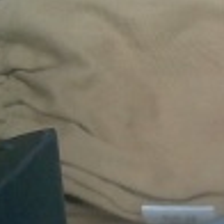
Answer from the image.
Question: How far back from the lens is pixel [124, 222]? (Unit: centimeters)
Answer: Roughly 19.4 centimeters from the viewpoint.

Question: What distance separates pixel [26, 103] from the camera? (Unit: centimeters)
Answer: I'd say 21.4 centimeters.

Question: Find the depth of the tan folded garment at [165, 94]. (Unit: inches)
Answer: Close to 8.8 inches.

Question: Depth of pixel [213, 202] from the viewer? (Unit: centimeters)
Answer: Maybe 18.7 centimeters.

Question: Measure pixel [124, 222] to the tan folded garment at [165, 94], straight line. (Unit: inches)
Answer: roughly 2.4 inches

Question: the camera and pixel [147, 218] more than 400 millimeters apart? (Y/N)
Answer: N

